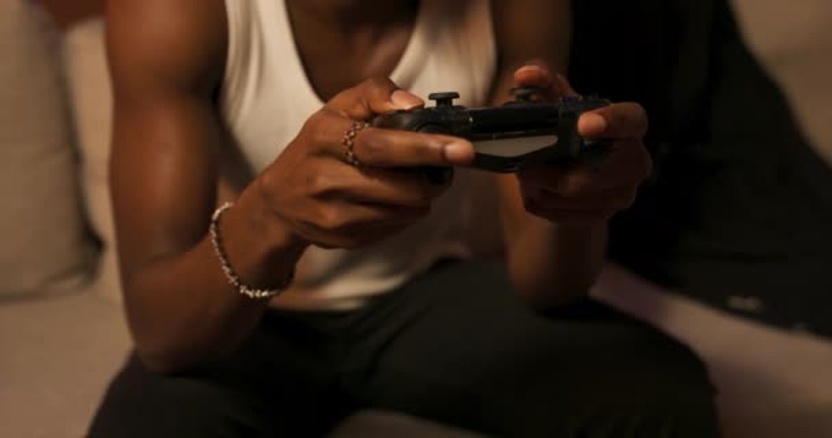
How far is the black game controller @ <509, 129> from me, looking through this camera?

approx. 0.80 metres

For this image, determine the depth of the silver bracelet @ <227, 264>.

approx. 0.93 metres

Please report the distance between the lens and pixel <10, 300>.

approx. 1.39 metres

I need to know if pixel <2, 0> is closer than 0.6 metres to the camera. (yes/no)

no

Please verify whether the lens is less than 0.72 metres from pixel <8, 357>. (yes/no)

no

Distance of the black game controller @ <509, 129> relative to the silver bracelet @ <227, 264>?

approx. 0.25 metres

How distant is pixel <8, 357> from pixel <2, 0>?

approx. 0.36 metres

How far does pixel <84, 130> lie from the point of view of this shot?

approx. 1.38 metres

